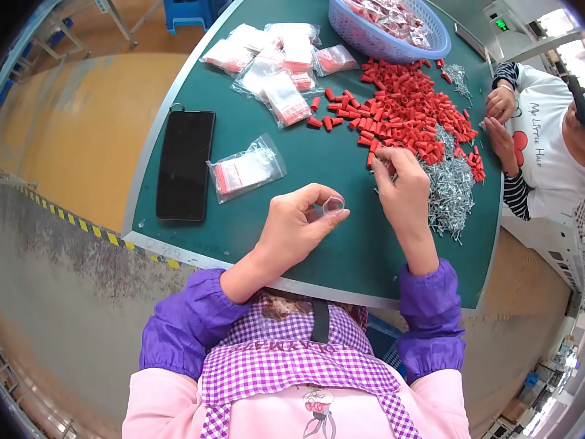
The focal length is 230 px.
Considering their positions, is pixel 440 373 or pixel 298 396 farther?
pixel 440 373

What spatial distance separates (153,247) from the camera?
0.288 m

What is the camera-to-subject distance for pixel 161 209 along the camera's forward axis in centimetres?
27.9

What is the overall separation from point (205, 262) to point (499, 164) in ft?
2.436

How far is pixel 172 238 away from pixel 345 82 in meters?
0.382

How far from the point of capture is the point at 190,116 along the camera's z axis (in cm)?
28.4

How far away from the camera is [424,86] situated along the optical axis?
1.064ft

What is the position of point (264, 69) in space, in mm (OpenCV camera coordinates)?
(-47, -239, 296)

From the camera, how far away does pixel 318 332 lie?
275mm

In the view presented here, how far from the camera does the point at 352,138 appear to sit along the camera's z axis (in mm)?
340

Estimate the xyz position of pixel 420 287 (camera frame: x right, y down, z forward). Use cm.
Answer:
(17.2, 9.1, 25.7)

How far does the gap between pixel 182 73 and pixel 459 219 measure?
23.25 inches

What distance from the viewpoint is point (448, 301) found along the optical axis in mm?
246

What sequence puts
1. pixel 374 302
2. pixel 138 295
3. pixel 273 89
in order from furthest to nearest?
pixel 138 295 → pixel 374 302 → pixel 273 89

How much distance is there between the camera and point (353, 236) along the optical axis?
33.3 centimetres

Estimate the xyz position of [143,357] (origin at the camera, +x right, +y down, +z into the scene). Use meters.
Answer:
(-0.189, 0.167, 0.193)

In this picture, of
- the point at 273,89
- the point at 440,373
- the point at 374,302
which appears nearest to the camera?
the point at 440,373

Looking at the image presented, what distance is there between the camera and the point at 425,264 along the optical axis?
0.261 metres

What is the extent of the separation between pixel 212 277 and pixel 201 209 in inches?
3.72

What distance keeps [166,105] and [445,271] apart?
0.488m

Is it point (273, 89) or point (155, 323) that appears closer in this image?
point (155, 323)

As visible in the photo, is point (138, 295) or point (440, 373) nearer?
point (440, 373)

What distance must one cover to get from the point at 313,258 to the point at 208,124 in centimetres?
24.9
